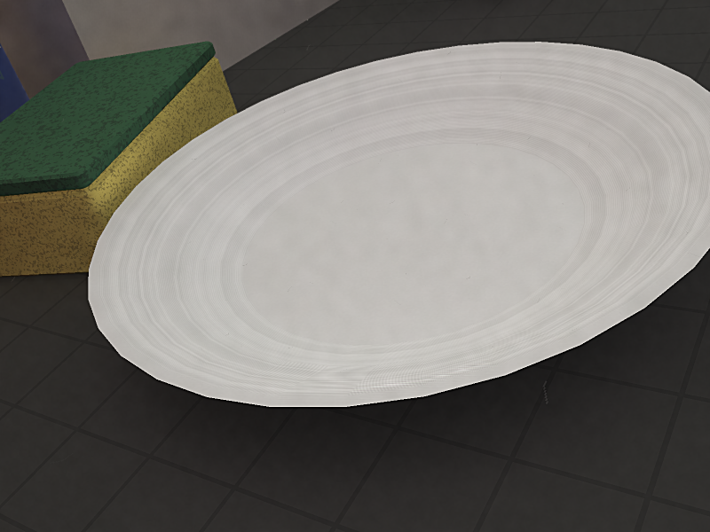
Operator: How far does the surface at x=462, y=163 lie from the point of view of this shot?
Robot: 25.9 centimetres
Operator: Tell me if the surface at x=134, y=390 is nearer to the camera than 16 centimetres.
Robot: no
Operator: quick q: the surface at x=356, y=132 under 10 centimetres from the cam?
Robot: no
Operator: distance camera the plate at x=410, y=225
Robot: 23.6 centimetres
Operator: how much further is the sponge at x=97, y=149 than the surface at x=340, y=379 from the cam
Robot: 8.3 centimetres
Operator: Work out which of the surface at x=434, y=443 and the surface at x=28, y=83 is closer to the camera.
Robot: the surface at x=434, y=443
